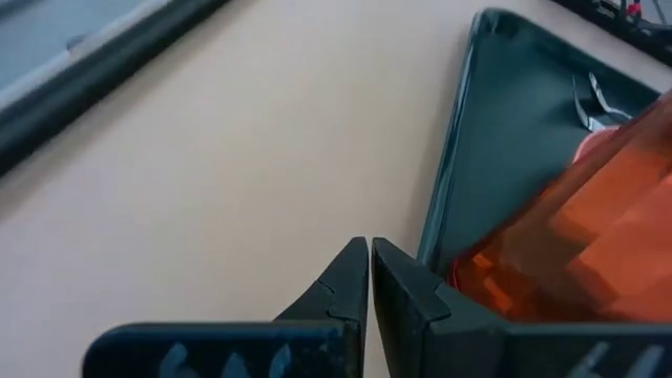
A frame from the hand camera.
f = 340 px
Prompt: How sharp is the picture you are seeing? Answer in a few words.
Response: Soft and slightly blurry

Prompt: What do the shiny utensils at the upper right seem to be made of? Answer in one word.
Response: Metal

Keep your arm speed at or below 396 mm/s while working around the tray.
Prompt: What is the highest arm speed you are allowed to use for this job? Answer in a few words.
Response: 396 mm/s

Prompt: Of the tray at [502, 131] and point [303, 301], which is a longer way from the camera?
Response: the tray at [502, 131]

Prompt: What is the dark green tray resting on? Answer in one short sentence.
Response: The tray is on a pale beige surface.

